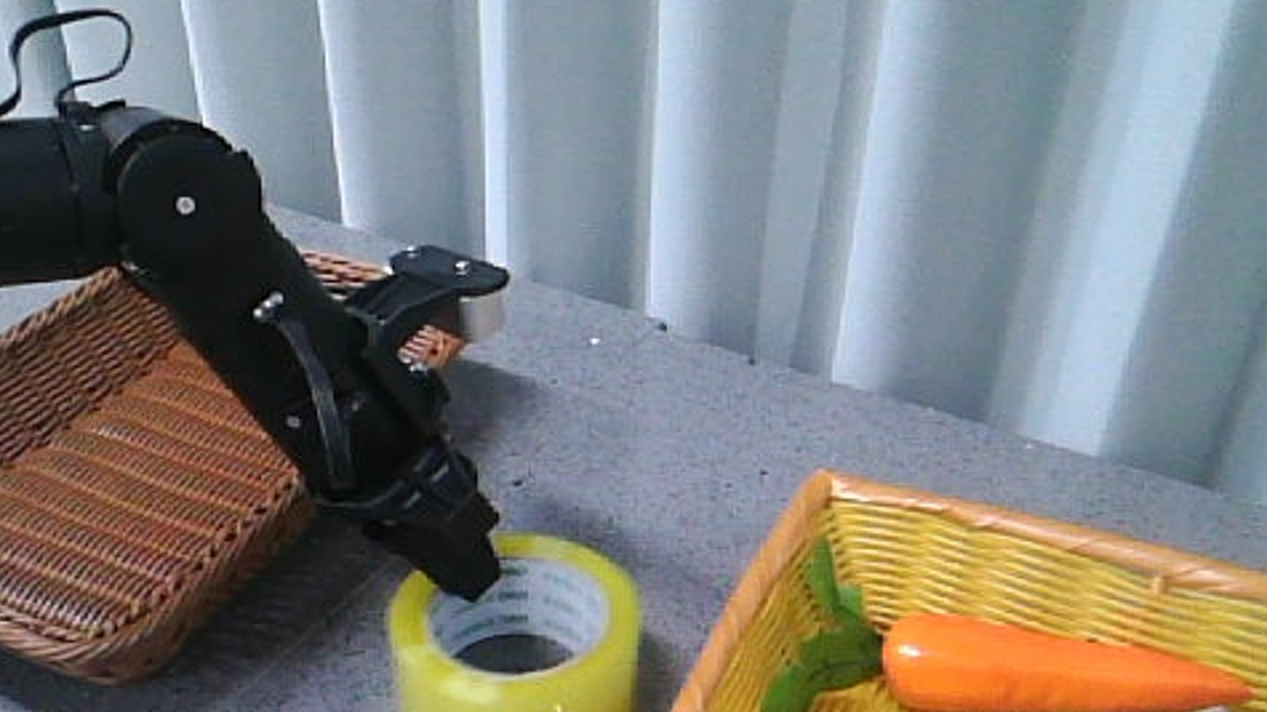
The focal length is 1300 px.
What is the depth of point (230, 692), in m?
0.605
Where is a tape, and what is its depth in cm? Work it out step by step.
Position in the image: (561, 612)
Opposite edges: (393, 657), (636, 657)
Apparent size = 636 − 393 = 243 px
True size ≈ 10.3 cm
Distance = focal length × true size / apparent size = 1300 × 10.3 / 243 = 55.1 cm
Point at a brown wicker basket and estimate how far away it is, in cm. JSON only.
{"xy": [62, 497], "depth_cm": 70.9}
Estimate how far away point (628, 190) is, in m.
0.871
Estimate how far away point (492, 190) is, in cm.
90.1
